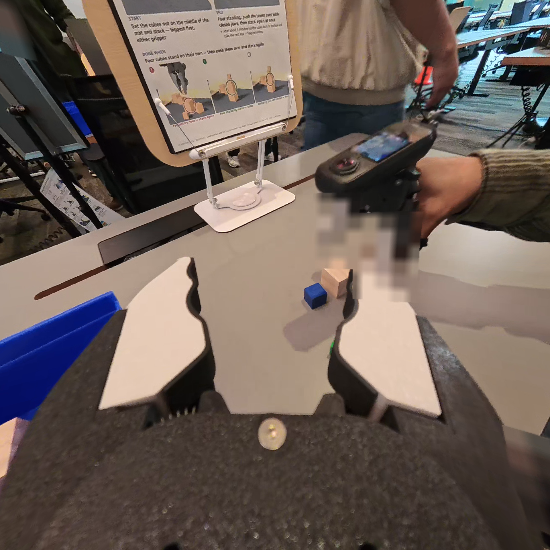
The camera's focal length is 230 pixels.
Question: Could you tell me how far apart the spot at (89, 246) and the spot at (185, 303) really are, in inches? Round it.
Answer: The distance is about 23 in.

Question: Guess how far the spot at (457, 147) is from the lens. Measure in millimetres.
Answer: Depth: 2478 mm.

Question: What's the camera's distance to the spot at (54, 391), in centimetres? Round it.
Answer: Around 6 cm.

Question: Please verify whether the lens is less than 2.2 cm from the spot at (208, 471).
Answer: no

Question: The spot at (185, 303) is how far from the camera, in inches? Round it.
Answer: Its depth is about 4 in.

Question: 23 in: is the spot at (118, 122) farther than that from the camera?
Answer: yes

